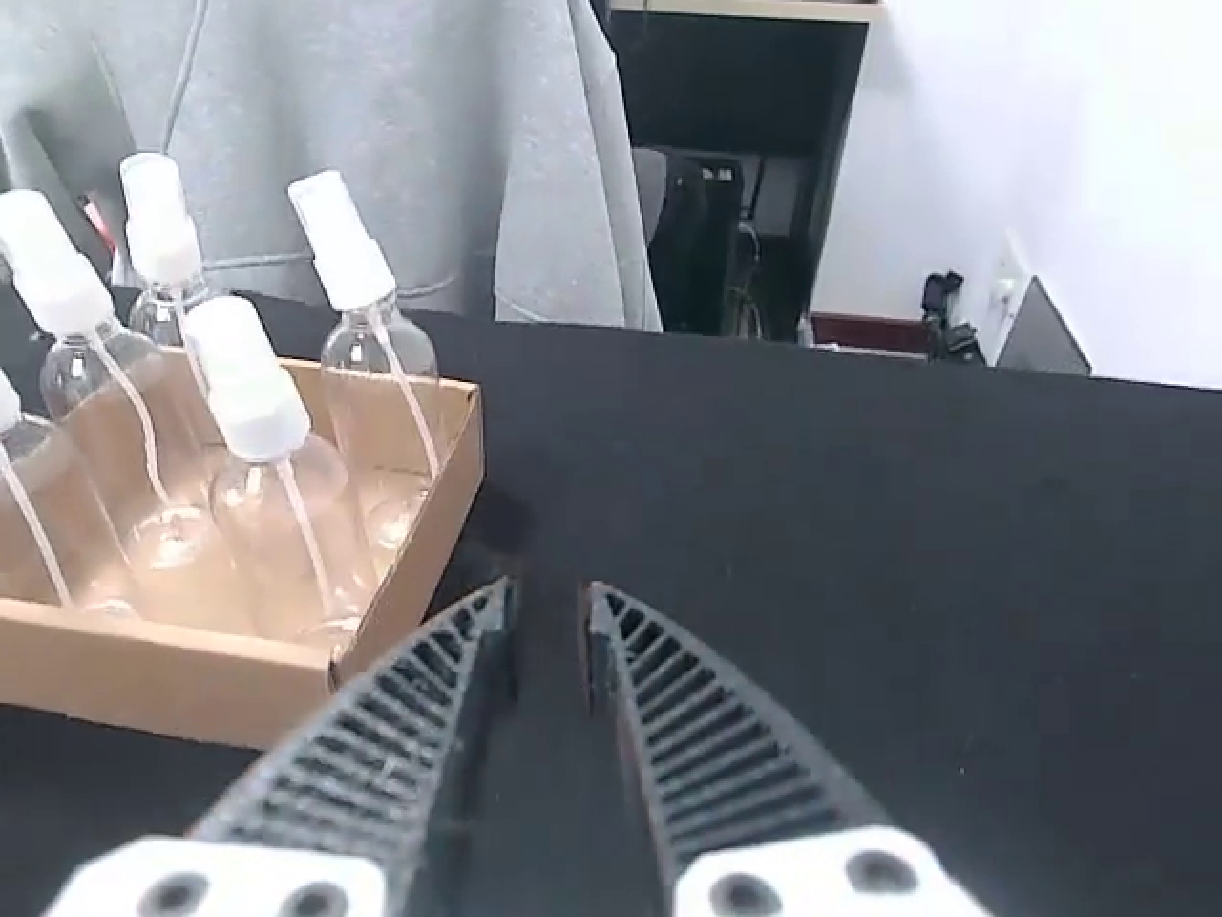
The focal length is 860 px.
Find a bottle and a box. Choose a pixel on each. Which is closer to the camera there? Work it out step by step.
Bottle: pixel (379, 362), depth ~ 31.0 cm
Box: pixel (167, 679), depth ~ 26.8 cm
Depths: 26.8 < 31.0
Closer: box
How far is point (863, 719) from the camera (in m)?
0.286
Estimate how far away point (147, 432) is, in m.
0.340
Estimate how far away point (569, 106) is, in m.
0.596
